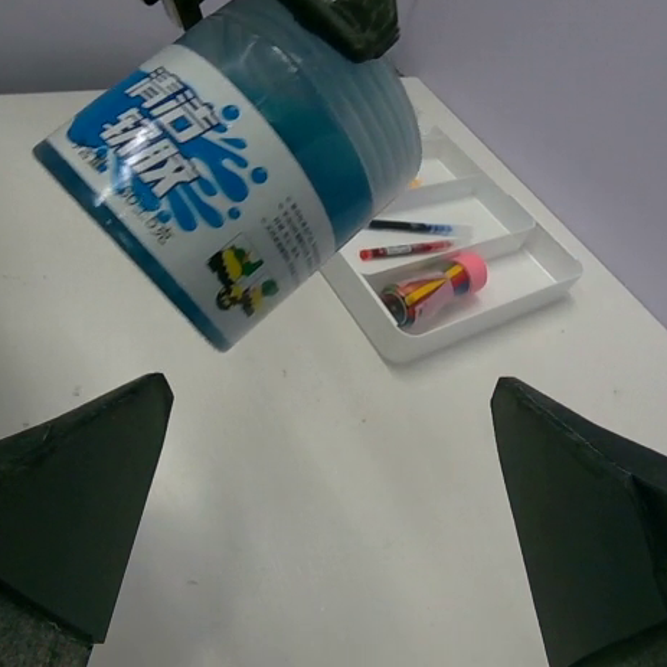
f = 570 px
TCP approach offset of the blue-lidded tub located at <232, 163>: 0.7in
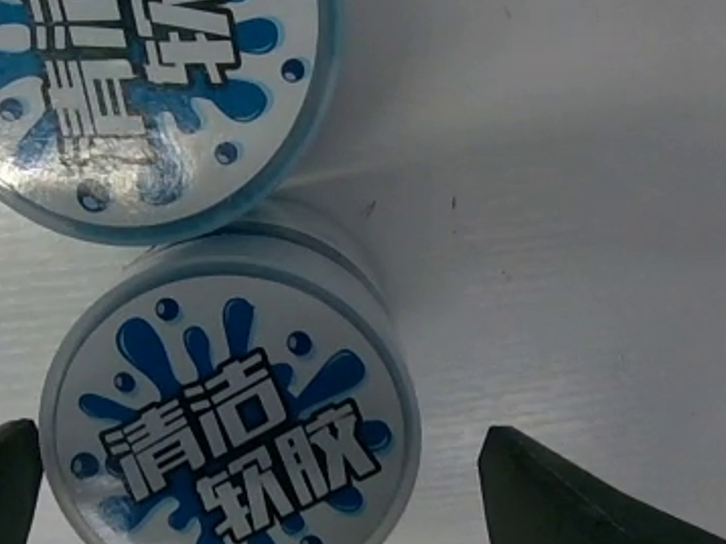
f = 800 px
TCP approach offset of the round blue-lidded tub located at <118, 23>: 1.0in
